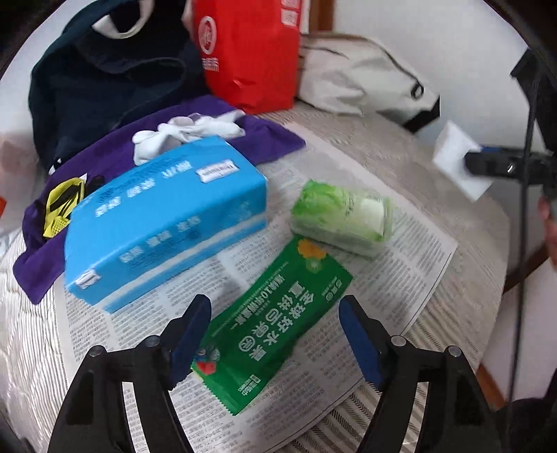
depth from camera for the spot at 258,222
[meters]
0.165 meters.
Which has the larger depth value, the spot at 382,146 or the spot at 400,224?
The spot at 382,146.
Let me know the depth of the spot at 142,250. [meters]
0.111 meters.
